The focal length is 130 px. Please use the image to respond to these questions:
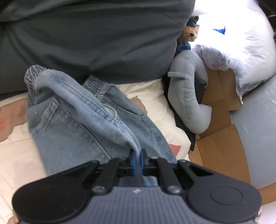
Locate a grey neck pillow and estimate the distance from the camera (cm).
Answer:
(188,96), 38.9 cm

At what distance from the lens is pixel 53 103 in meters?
0.150

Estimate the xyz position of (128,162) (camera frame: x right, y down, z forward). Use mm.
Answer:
(-8, 37, 103)

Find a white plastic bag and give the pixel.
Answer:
[238, 43]

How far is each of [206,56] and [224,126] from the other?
0.331m

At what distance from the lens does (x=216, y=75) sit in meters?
0.460

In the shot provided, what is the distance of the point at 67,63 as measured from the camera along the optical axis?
0.795ft

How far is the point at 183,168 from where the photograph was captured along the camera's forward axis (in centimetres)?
8.1

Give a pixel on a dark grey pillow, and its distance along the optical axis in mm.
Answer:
[94, 38], 232 mm

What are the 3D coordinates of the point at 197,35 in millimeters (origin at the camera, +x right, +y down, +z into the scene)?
(218, -310, 360)

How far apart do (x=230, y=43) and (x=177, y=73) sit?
32.9cm

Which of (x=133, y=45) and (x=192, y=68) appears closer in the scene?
(x=133, y=45)

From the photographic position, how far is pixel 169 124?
1.348 feet

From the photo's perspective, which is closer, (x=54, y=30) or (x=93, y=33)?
(x=54, y=30)

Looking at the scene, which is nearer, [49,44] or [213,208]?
[213,208]

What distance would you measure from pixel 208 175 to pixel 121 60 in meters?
0.313

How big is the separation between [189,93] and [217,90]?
21.5 centimetres

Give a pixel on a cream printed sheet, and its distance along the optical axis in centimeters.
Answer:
(155, 96), 40.5 centimeters

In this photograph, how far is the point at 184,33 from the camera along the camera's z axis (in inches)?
14.23

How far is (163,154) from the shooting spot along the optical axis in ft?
1.064

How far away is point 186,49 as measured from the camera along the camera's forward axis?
1.354 feet
